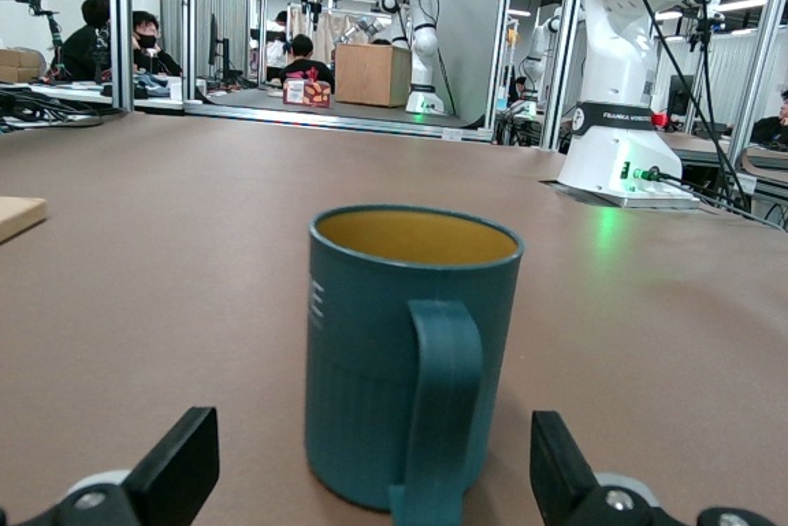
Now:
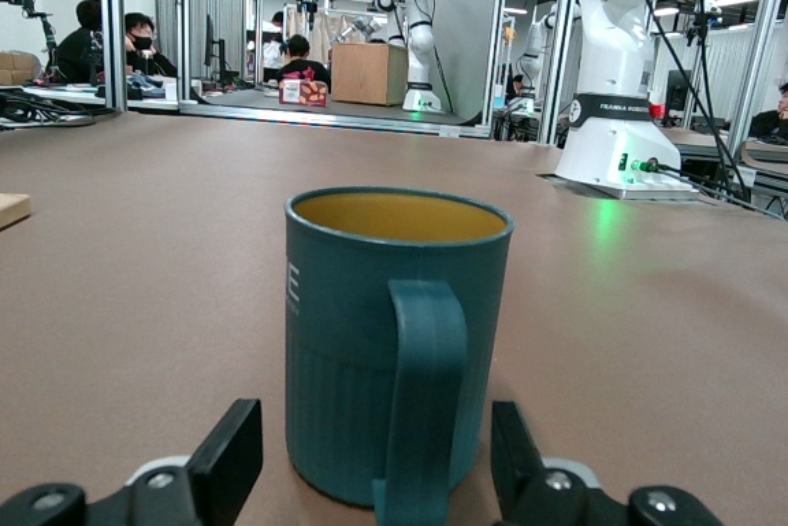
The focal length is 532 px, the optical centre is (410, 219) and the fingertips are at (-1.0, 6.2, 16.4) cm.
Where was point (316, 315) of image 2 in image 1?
[339, 331]
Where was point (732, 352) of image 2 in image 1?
[729, 364]
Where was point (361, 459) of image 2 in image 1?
[379, 466]
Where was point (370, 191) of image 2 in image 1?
[386, 209]
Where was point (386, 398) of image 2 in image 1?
[404, 409]
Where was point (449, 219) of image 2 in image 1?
[462, 239]
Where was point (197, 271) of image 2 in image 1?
[211, 277]
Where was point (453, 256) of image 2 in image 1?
[469, 278]
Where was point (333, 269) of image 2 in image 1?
[355, 288]
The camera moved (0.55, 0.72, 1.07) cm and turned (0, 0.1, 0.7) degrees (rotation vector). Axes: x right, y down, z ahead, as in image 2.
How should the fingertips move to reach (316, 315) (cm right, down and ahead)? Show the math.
In image 1: (339, 331)
Lens distortion: small
Corrected for the turn = (339, 331) rotated by (0, -0.1, -0.7) degrees = (339, 332)
Parallax in x = 339 - 316 = 23 px
Pixels from centre = 339 - 410 = -71 px
Depth = (focal length · move right - pixels from centre · move ahead) / parallax = (532 · 0.55 - (-71) · 1.07) / 23 = (292.6 - (-75.97)) / 23 = 368.57 / 23 = 16.0 cm
Right of the camera = (x - centre x) · depth / focal length = (316 - 410) · 16.0 / 532 = -2.8 cm
Down from the camera = (y - centre y) · depth / focal length = (315 - 219) · 16.0 / 532 = 2.9 cm
Offset = (right, down, depth) - fingertips = (-2.8, 2.9, 16.0) - (-1.0, 6.2, 16.4) = (-1.8, -3.3, -0.4) cm
Would the fingertips close on that exact spot? no
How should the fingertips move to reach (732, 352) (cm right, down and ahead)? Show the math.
In image 1: (729, 364)
Lens distortion: small
Corrected for the turn = (729, 364) rotated by (0, -0.1, -0.7) degrees = (729, 360)
Parallax in y = 360 - 352 = 8 px, too small to triangulate
Depth ≈ 31.5 cm
Right of the camera ≈ 19.3 cm
Down from the camera ≈ 8.0 cm
Offset = (right, down, depth) - fingertips = (19.3, 8.0, 31.5) - (-1.0, 6.2, 16.4) = (20.3, 1.8, 15.1) cm
Would the fingertips close on that exact spot? no
